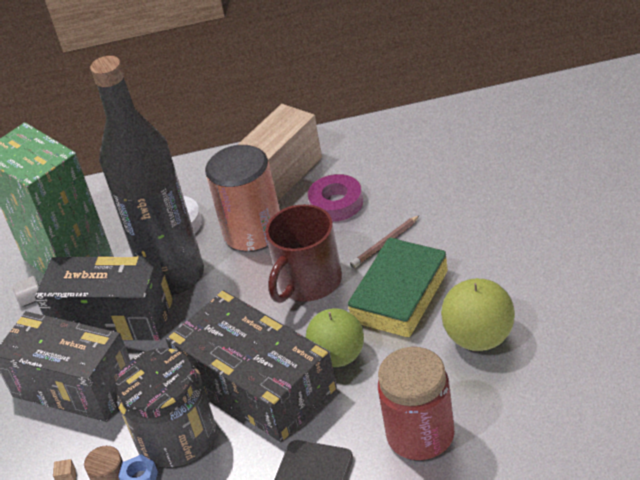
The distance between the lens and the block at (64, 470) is 1.2 m.
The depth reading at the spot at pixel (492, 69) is 2.8 m.
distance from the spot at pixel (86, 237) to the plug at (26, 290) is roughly 0.1 m
